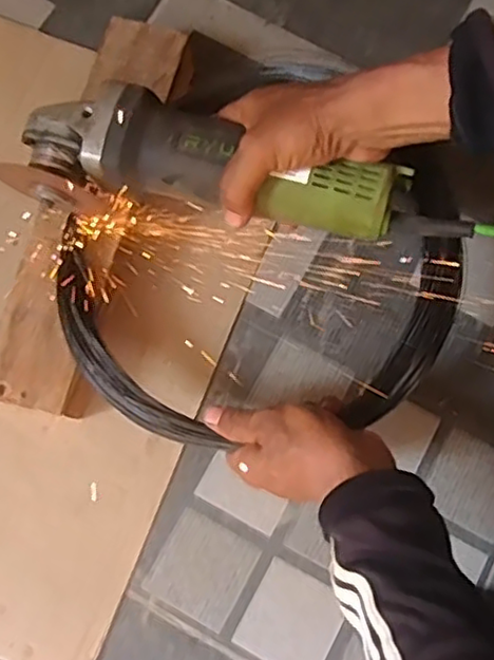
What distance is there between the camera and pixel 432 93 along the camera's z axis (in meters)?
0.39

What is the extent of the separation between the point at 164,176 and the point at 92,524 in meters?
0.29

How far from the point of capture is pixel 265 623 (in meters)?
0.55

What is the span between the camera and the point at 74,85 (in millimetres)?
640

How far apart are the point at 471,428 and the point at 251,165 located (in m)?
0.30

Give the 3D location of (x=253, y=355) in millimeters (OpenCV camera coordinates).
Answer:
(8, 21, 589)

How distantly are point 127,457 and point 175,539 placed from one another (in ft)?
0.26

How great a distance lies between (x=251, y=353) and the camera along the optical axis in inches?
23.19

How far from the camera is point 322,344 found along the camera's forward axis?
593mm

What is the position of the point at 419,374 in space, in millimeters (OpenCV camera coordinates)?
(126, 32, 491)

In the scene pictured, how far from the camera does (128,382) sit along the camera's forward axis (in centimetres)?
52.7

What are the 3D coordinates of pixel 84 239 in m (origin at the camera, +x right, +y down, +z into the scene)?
(-0.124, -0.071, 0.546)

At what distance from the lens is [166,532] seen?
22.38 inches

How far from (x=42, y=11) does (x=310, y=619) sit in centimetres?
61.1

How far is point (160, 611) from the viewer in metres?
0.56

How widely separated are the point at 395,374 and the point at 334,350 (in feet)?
0.34

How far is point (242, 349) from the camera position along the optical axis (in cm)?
60.3
